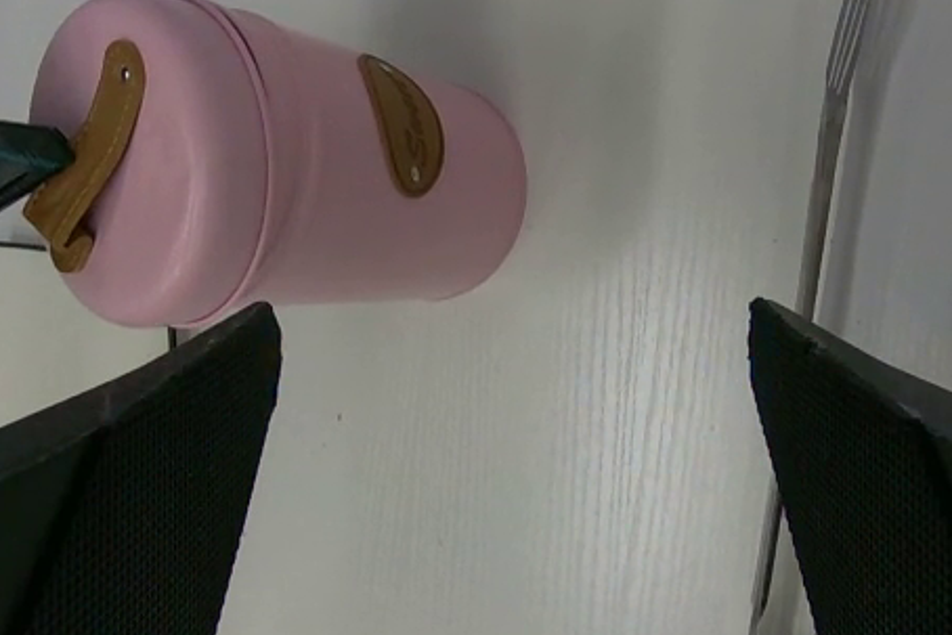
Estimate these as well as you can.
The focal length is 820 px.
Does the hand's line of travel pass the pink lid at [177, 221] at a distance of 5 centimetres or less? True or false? false
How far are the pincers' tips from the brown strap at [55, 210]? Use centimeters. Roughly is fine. 18
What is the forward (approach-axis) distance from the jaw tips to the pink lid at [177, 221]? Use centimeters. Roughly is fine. 7
